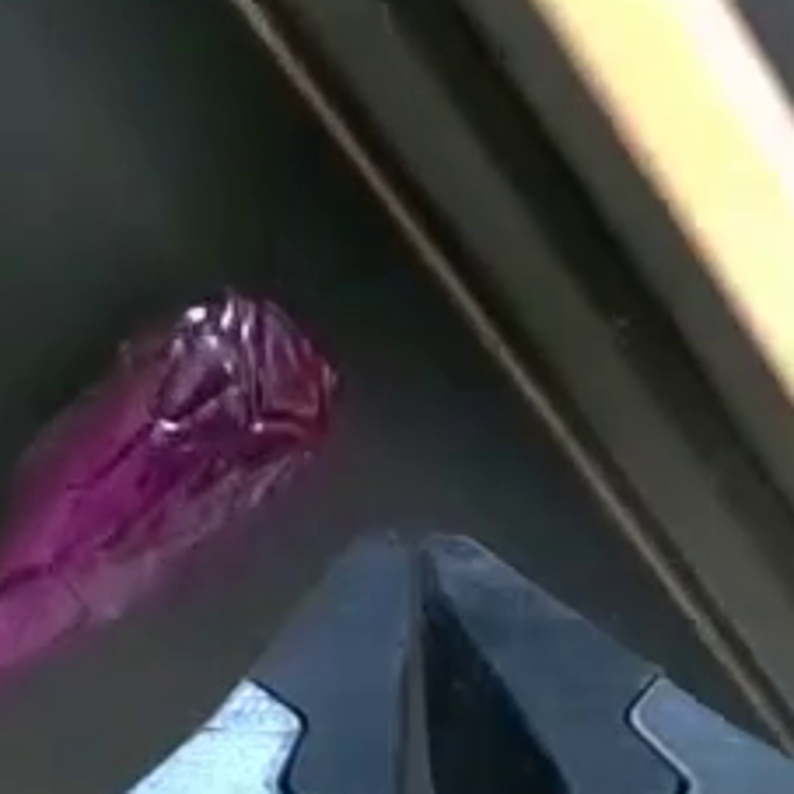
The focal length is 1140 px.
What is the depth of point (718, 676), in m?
0.154
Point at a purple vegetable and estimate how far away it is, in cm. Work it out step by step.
Location: (131, 494)
Edge pixels: (39, 433), (160, 583)
Size in the image = √((160 − 39)² + (583 − 433)²) = 193 px
Physical size ≈ 2.2 cm
Distance from the camera = focal length × physical size / size in the image = 1140 × 2.2 / 193 = 13.0 cm
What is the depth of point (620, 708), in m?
0.071
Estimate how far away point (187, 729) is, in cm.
14.3
